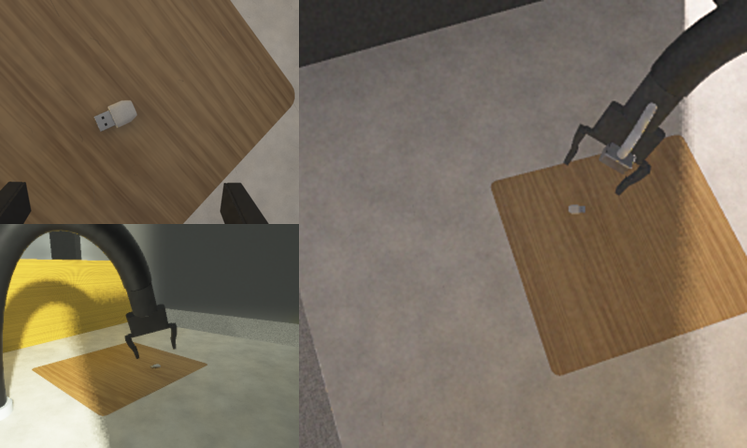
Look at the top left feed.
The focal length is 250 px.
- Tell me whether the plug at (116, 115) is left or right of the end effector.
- left
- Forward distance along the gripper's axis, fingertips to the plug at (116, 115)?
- about 66 mm
